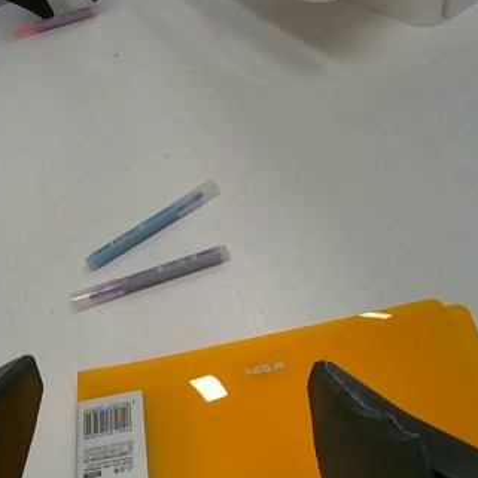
[request] If a rail moved the gripper sideways until it reached the white barcode label near (112, 443), would it carry the gripper right or left in the camera image?
[reply] left
[request] If the image were rotated 180 degrees in its own plane, which side of the white barcode label near (112, 443) would the blue pen near (207, 191) be on, left or right?
[reply] left
[request] If pixels are streamed from the bottom row upward, does the white barcode label near (112, 443) arrive before the blue pen near (207, 191)?
[reply] yes
